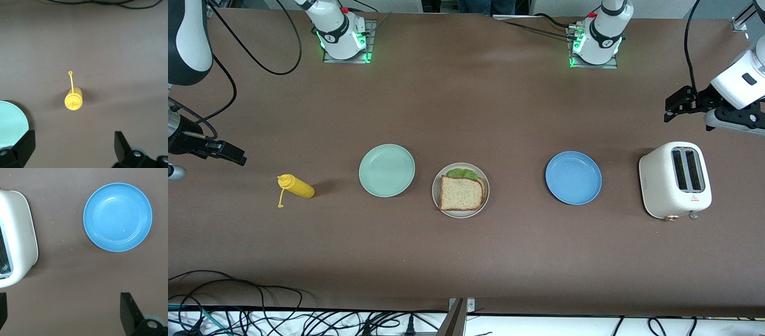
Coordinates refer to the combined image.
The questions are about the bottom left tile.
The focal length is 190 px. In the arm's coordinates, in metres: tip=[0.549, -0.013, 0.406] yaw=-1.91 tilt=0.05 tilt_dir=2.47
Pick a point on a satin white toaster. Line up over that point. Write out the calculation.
Satin white toaster: at (18, 227)
Going straight down, the gripper lands at: (75, 225)
Error right in the image ≈ -0.126 m
Error up in the image ≈ 0.019 m
Image right, in the arm's axes = (cos(yaw), sin(yaw)) = (cos(-1.91), sin(-1.91)) = (-0.333, -0.943)
Image up, in the arm's axes = (-sin(yaw), cos(yaw)) = (0.943, -0.333)
Move = error right × image right + error up × image up = -0.126 × (-0.333, -0.943) + 0.019 × (0.943, -0.333) = (0.060, 0.112) m
Goal = tip + move = (0.549, -0.013) + (0.060, 0.112) = (0.609, 0.099) m
Length of the move = √(0.060² + 0.112²) = 0.127 m
Lined up to begin with (within 0.02 m)? 0.127 ≥ 0.02, so no
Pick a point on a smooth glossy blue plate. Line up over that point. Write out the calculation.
Smooth glossy blue plate: at (118, 216)
Going straight down, the gripper lands at: (75, 225)
Error right in the image ≈ 0.126 m
Error up in the image ≈ 0.023 m
Image right, in the arm's axes = (cos(yaw), sin(yaw)) = (cos(-1.91), sin(-1.91)) = (-0.333, -0.943)
Image up, in the arm's axes = (-sin(yaw), cos(yaw)) = (0.943, -0.333)
Move = error right × image right + error up × image up = 0.126 × (-0.333, -0.943) + 0.023 × (0.943, -0.333) = (-0.020, -0.126) m
Goal = tip + move = (0.549, -0.013) + (-0.020, -0.126) = (0.529, -0.139) m
Length of the move = √((-0.020)² + (-0.126)²) = 0.128 m
Lined up to begin with (within 0.02 m)? 0.128 ≥ 0.02, so no
